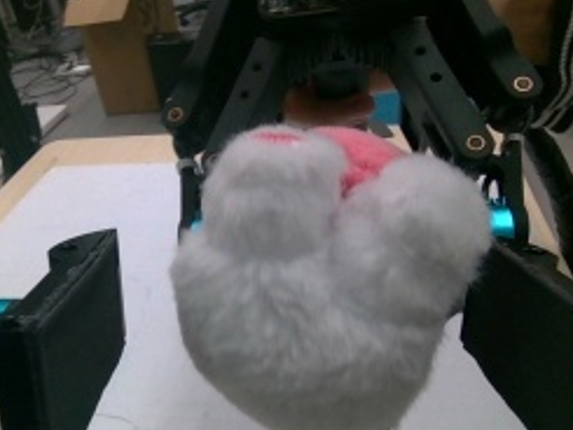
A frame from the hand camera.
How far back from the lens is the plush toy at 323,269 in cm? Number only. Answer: 7.4
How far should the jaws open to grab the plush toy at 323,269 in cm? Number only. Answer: 3.9
